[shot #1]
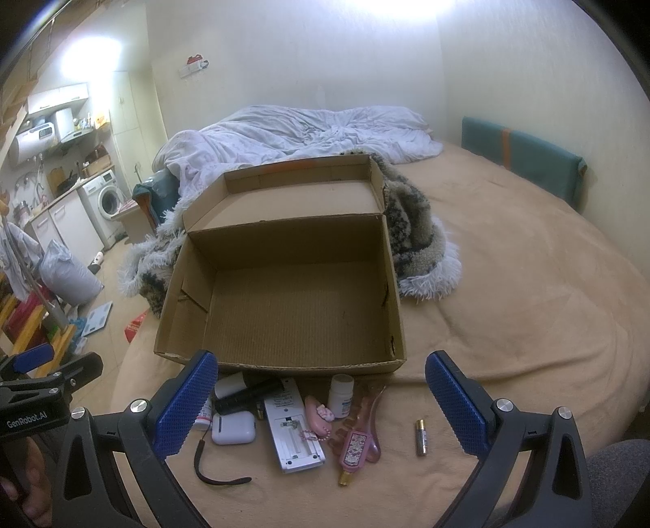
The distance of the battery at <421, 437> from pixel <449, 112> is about 199 cm.
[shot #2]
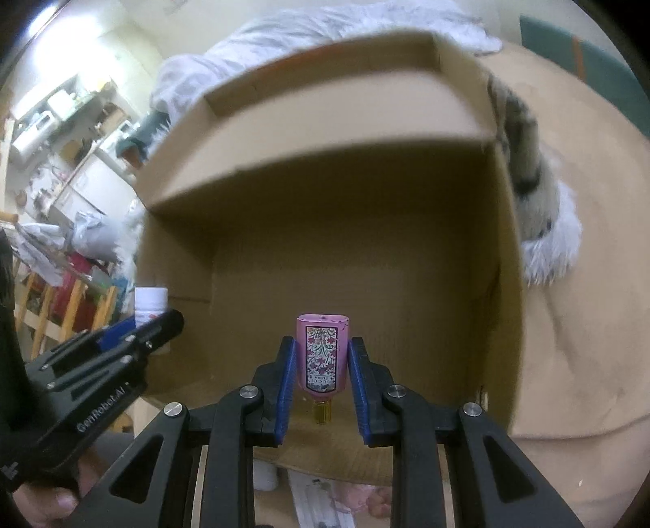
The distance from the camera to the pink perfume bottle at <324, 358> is 12 cm.
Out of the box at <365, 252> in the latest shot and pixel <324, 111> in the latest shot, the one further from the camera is the box at <365, 252> in the latest shot.
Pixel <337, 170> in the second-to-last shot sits 43 cm from the camera.
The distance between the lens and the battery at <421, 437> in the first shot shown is 22 cm.
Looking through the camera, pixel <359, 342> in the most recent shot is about 12 cm away.
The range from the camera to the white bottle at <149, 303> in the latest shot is 14 cm.
